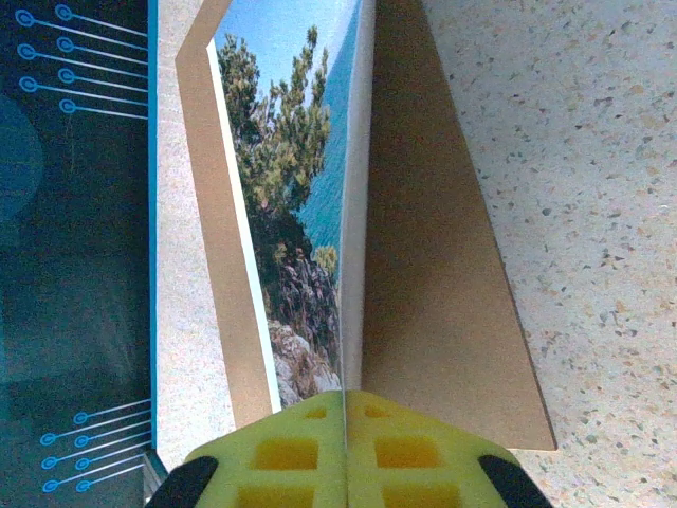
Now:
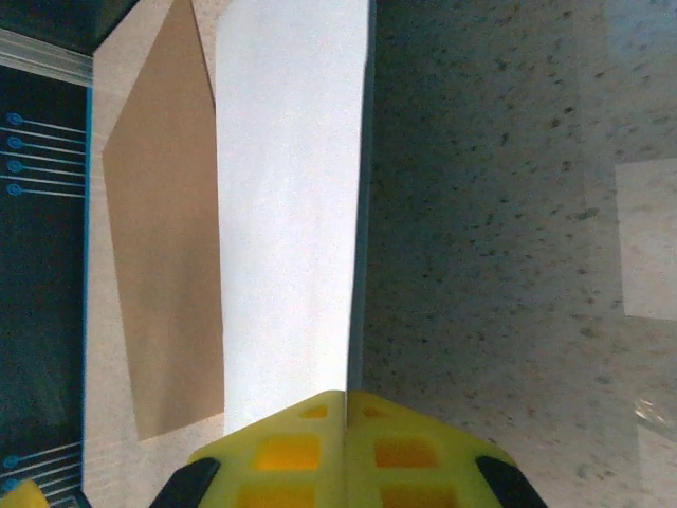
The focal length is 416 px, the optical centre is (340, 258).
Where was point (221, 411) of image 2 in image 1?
hidden
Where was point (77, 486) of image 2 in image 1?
[149, 443]
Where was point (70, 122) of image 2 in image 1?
[129, 20]
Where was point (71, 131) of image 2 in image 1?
[131, 33]
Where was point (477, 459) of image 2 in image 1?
on the gripper
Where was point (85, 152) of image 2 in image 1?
[148, 62]
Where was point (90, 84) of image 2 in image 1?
out of view
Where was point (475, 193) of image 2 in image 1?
out of view
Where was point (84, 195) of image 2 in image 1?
[147, 116]
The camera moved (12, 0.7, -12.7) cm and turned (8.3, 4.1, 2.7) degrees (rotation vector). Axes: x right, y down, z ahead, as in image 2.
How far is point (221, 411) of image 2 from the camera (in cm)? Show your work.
In image 1: hidden, so can't triangulate
Depth by eye ≈ 34.3 cm
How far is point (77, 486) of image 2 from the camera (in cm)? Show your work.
In image 1: (149, 443)
Lens distortion: small
Corrected for the turn = (149, 443) rotated by (-8.3, -4.1, -2.7) degrees = (105, 541)
Shift in y = 541 - 486 = 55 px
Pixels from centre = 541 - 258 = 283 px
Depth = (focal length · move down - pixels from centre · move ahead) / shift = (416 · 0.7 - 283 · (-12.7)) / 55 = (291.2 - (-3594.1)) / 55 = 3885.3 / 55 = 70.6 cm
